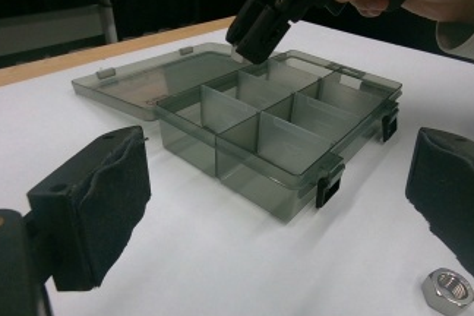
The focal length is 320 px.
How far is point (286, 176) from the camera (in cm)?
18.5
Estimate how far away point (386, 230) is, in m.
0.213
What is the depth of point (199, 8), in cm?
201.9
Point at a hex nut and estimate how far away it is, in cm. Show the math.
Position in the image: (446, 287)
Opposite edges: (431, 307), (462, 276)
Apparent span = sqrt((462 - 431)^2 + (307 - 276)^2) = 44 px
Physical span: about 2.5 cm
Distance = focal length * physical span / apparent span = 320 * 2.5 / 44 = 18.2 cm
